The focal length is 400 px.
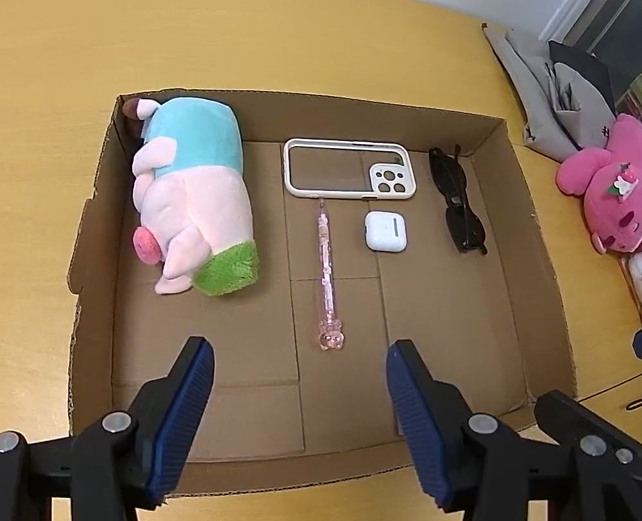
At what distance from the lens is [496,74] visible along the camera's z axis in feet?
1.546

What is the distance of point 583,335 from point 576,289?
55 millimetres

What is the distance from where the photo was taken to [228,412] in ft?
0.917

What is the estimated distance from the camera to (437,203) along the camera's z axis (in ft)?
1.278

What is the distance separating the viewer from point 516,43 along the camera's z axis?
50.5cm

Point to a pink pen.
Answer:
(327,279)

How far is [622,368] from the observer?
14.74 inches

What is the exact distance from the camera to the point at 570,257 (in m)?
0.409

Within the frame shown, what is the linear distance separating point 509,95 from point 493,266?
0.847ft

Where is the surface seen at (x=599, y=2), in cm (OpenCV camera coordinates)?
(51.0, -44.1, 45.6)

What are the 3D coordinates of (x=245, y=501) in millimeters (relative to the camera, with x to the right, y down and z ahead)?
(-55, 189, 263)

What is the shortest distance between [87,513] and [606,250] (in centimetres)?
54.0

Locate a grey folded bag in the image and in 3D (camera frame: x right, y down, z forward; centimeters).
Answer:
[555,93], at (34.2, -23.1, 45.9)

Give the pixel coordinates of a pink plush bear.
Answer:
(625, 190)

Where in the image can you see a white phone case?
(349, 168)

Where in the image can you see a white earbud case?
(385, 231)

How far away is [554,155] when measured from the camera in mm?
434

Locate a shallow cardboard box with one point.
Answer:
(542, 260)

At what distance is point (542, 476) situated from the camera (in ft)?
0.222
